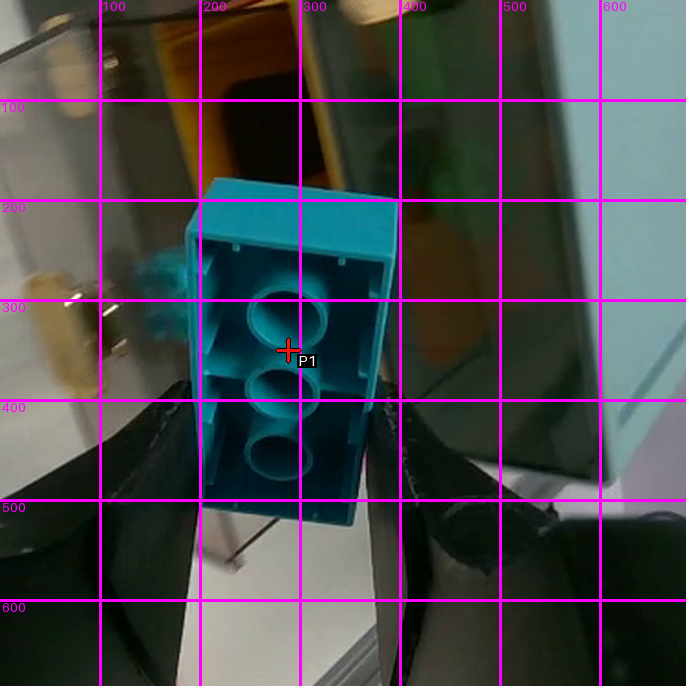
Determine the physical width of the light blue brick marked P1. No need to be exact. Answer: 3 centimeters
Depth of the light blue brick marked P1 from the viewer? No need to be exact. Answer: 12 centimeters
